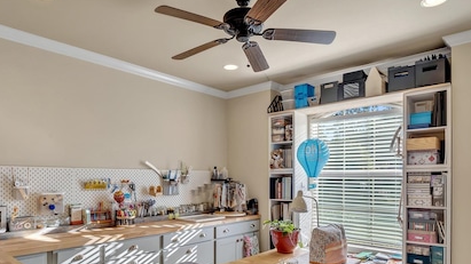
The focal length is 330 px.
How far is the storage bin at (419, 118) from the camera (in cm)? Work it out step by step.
Opposite edges: (408, 121), (432, 118)
Actual span ≈ 22.3 cm
Span in pixels = √((432 - 408)² + (121 - 118)²) = 24 px
Distance from the camera = focal length × actual span / span in pixels = 330 × 22.3 / 24 = 306.6 cm
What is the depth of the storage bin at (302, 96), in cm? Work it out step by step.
Opposite edges: (304, 83), (304, 107)
Actual span ≈ 29.8 cm
Span in pixels = 107 - 83 = 24 px
Distance from the camera = focal length × actual span / span in pixels = 330 × 29.8 / 24 = 409.8 cm
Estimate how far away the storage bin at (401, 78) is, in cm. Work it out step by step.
Opposite edges: (387, 78), (415, 78)
Actual span ≈ 27.5 cm
Span in pixels = 415 - 387 = 28 px
Distance from the camera = focal length × actual span / span in pixels = 330 × 27.5 / 28 = 324.1 cm
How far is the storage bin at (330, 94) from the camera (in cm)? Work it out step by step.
Opposite edges: (330, 82), (330, 103)
Actual span ≈ 24.5 cm
Span in pixels = 103 - 82 = 21 px
Distance from the camera = focal length × actual span / span in pixels = 330 × 24.5 / 21 = 385.0 cm
